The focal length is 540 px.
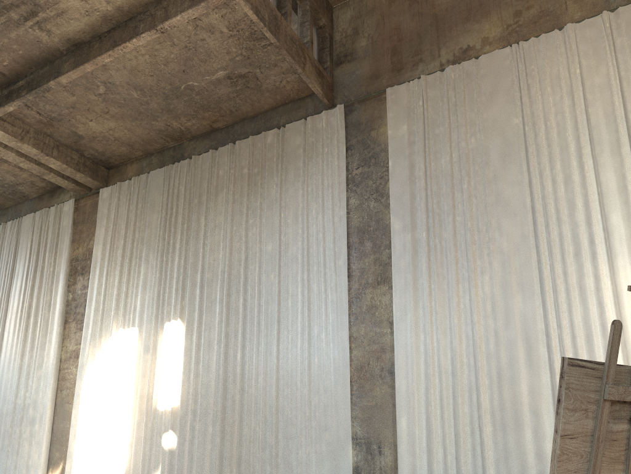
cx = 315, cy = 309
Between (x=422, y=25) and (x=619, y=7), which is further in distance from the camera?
(x=422, y=25)

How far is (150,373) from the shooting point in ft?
41.1

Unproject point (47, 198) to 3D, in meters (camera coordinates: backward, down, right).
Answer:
(-16.82, -3.47, -8.31)

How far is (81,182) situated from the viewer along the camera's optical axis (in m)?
15.2

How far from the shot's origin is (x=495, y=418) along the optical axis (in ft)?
28.3

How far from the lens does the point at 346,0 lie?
12.6 meters

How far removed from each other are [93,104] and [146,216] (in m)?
2.87

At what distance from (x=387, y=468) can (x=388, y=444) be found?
419 millimetres

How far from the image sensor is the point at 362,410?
994 cm

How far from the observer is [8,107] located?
1201cm

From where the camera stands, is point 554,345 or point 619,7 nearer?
point 554,345

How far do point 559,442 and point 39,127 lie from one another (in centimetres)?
1508

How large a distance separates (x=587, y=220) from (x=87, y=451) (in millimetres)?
11797

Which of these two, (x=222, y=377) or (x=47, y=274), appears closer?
(x=222, y=377)

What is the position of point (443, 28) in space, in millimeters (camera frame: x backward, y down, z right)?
(-11075, -5763, 2627)

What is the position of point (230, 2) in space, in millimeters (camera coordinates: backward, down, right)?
(-9934, -5645, -1554)

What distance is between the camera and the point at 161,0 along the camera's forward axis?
32.5ft

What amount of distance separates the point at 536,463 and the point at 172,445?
7.39 meters

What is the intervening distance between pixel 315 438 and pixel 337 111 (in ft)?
22.5

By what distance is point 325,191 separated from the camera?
37.3 feet

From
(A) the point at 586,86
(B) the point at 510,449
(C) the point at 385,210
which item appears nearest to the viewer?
(B) the point at 510,449

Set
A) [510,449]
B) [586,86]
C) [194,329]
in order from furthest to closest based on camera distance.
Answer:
[194,329] > [586,86] > [510,449]

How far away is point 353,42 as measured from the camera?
12183 mm
